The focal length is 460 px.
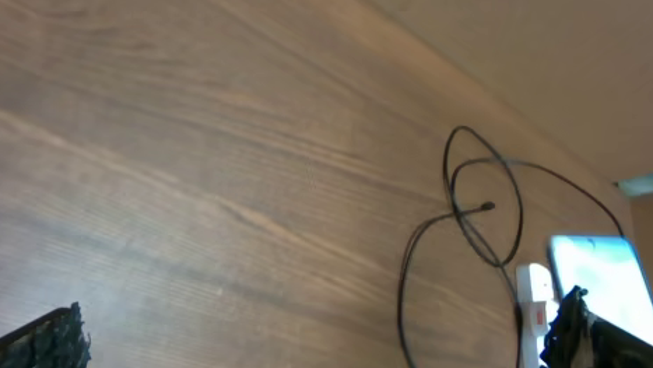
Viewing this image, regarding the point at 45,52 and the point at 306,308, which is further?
the point at 306,308

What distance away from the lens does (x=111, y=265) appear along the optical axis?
0.35 metres

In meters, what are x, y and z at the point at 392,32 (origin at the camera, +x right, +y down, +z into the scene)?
(0.096, -0.224, 0.671)

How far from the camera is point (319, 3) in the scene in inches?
23.29

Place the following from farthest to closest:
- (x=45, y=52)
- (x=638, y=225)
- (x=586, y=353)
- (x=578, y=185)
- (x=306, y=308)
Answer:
(x=638, y=225) → (x=578, y=185) → (x=306, y=308) → (x=45, y=52) → (x=586, y=353)

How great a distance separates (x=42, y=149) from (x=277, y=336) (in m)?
0.26

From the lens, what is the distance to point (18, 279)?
1.030 feet

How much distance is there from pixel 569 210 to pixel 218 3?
713 millimetres

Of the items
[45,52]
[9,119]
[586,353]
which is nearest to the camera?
[586,353]

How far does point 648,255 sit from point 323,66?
2.719 ft

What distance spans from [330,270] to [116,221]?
22.1 centimetres

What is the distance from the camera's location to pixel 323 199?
50.4 cm

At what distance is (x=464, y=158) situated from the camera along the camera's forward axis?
27.27 inches

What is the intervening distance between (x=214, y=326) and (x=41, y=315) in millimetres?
134

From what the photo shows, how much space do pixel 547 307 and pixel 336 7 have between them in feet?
1.63

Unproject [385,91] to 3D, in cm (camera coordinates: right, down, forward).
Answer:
(7.9, -12.6, 62.1)

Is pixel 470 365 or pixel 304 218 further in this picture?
pixel 470 365

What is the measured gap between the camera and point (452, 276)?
601 mm

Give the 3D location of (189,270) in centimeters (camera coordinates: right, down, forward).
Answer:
(-12.0, 7.5, 39.2)

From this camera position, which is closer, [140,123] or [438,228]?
[140,123]

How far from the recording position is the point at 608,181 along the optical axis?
39.29 inches

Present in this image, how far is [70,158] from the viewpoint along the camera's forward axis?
14.02 inches

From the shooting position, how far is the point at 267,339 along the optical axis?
1.376ft
